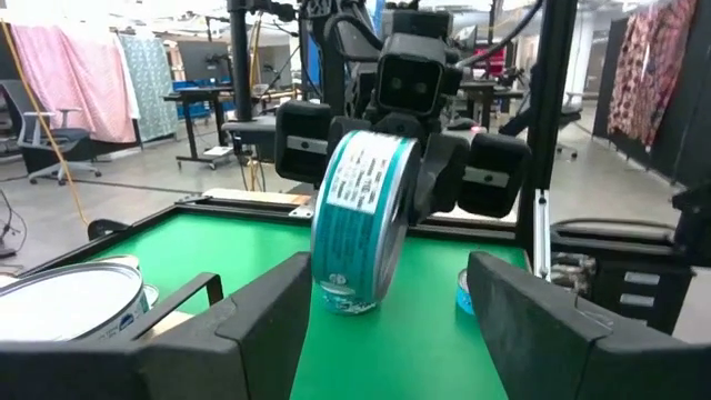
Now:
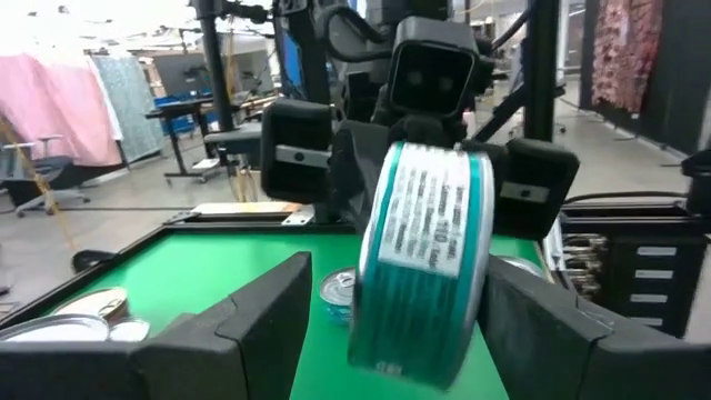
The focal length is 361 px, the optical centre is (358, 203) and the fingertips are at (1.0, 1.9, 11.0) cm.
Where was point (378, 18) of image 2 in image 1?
[388, 30]
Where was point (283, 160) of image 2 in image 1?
[293, 147]
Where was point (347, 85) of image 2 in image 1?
[358, 82]
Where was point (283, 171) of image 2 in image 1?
[292, 156]
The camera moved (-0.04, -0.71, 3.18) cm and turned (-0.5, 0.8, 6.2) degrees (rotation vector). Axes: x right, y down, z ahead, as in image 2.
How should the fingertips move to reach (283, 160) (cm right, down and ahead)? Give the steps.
Same point in image 1: (293, 147)
Lens distortion: small
Without the rotation = (293, 147) rotated by (0.5, -0.8, -6.2) degrees = (282, 151)
Parallax in y = 151 - 160 = -9 px, too small to triangulate
Estimated depth ≈ 22.3 cm
Right of the camera = (x - centre x) * depth / focal length = (283 - 358) * 22.3 / 361 = -4.6 cm
Down from the camera = (y - centre y) * depth / focal length = (160 - 203) * 22.3 / 361 = -2.7 cm
Offset = (right, down, depth) - fingertips = (-4.6, -2.7, 22.3) - (1.0, 1.9, 11.0) = (-5.6, -4.6, 11.3) cm
Between the fingers? no
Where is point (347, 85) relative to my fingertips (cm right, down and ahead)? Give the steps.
Same point in image 1: (358, 82)
Lens distortion: small
Without the rotation = (358, 82) rotated by (0.5, -0.8, -6.2) degrees = (340, 79)
Parallax in x = 340 - 347 = -7 px, too small to triangulate
Estimated depth ≈ 31.2 cm
Right of the camera = (x - centre x) * depth / focal length = (347 - 358) * 31.2 / 361 = -1.0 cm
Down from the camera = (y - centre y) * depth / focal length = (85 - 203) * 31.2 / 361 = -10.2 cm
Offset = (right, down, depth) - fingertips = (-1.0, -10.2, 31.2) - (1.0, 1.9, 11.0) = (-2.0, -12.1, 20.2) cm
Between the fingers? no
